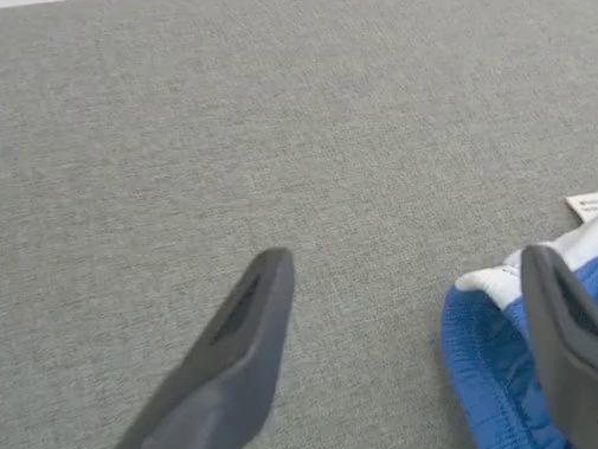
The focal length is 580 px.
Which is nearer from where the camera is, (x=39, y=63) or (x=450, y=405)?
(x=450, y=405)

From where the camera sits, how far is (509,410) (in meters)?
0.171

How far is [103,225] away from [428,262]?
0.123m

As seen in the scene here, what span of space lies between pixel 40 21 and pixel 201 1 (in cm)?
7.8

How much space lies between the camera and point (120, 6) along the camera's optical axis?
308mm

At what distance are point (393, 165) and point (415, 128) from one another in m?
0.025

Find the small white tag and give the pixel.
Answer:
(592, 205)

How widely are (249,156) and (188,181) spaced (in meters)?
0.027

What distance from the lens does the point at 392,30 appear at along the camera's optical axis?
305mm

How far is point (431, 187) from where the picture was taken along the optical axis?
24.4cm

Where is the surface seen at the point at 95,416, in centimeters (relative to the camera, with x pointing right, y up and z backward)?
(-6.3, -6.0, -19.0)

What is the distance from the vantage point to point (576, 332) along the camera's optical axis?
82 mm

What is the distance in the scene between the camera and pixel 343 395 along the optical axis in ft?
0.644

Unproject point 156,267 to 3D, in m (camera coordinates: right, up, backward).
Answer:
(-0.051, -0.015, -0.219)

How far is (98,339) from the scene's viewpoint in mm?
204

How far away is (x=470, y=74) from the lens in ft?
0.940

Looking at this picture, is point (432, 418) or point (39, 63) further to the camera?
point (39, 63)
